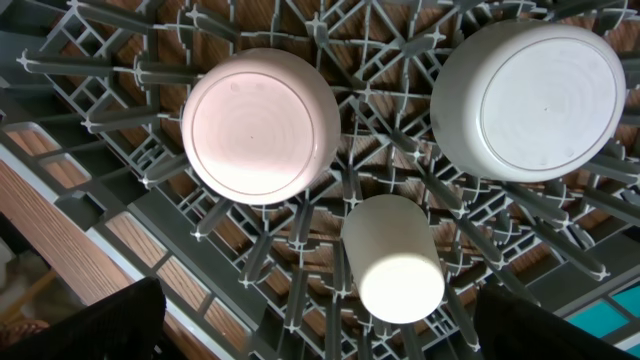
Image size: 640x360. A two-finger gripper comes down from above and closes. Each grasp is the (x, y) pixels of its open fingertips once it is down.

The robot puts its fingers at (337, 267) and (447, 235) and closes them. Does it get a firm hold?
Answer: Yes

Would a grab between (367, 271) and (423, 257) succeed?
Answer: No

